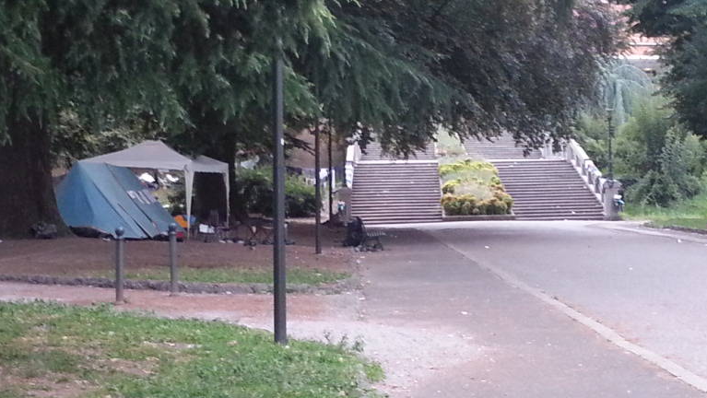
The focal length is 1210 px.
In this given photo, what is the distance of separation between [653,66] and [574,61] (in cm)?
4758

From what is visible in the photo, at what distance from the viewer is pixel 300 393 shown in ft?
30.0

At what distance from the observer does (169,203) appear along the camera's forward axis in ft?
127

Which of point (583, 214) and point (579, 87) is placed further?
point (583, 214)

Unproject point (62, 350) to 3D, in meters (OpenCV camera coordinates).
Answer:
(-2.65, 1.38, 10.87)

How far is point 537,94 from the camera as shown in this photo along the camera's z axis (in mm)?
32980

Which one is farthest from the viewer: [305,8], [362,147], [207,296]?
[362,147]

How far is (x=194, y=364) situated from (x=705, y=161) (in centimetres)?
4968

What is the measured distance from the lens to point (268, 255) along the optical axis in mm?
23703

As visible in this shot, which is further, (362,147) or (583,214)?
(583,214)

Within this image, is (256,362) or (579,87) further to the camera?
(579,87)

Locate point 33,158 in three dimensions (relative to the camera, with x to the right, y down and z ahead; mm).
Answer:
(-6710, -865, 25082)

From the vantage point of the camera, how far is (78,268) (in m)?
19.5

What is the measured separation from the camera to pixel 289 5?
10.0 metres

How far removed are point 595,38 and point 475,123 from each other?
533 cm

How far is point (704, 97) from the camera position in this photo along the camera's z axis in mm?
33097

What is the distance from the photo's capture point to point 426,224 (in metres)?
47.7

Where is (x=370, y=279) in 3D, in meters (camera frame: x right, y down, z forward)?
(0.28, 1.40, 20.97)

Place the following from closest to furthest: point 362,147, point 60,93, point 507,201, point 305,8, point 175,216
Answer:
point 305,8, point 60,93, point 175,216, point 362,147, point 507,201

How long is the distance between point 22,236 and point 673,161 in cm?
3755

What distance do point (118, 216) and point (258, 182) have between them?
14839 millimetres

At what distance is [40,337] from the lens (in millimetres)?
11685

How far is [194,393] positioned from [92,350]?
95.3 inches
